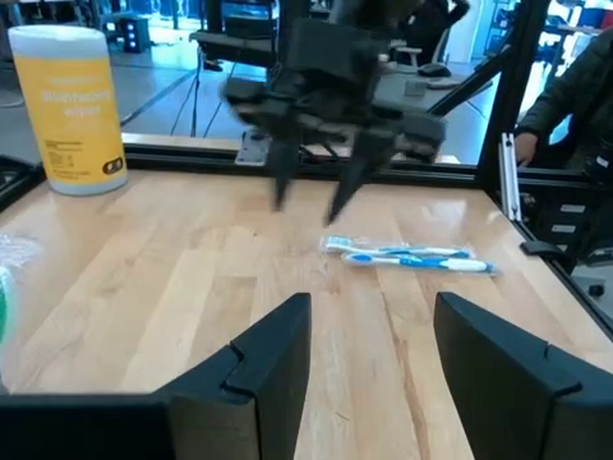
Find the depth of the surface at column 530, row 110. Report lengths in millimeters. Digits only. Answer: 1322
Tell me the distance between the camera and the surface at column 594, row 87. Report lengths in millimeters. Digits only. Answer: 1143
need distance the surface at column 593, row 357 to the surface at column 63, row 260
Report lengths in millimeters. Digits only. Answer: 568
Is the surface at column 63, row 260 at a shallower depth than the surface at column 520, row 28? Answer: yes
Measure how far the surface at column 594, row 87 and the surface at column 520, row 28 are from each other. Report lengths in millimeters. Digits only. Answer: 768
Depth to the surface at column 465, row 257, please. Report lengths in millimeters. Digits only. Answer: 526
Does the surface at column 312, row 173 lie beyond 2000 mm of the camera? Answer: no
Range to the surface at column 593, row 357? Report lengths in millimeters. Digits only. Answer: 381
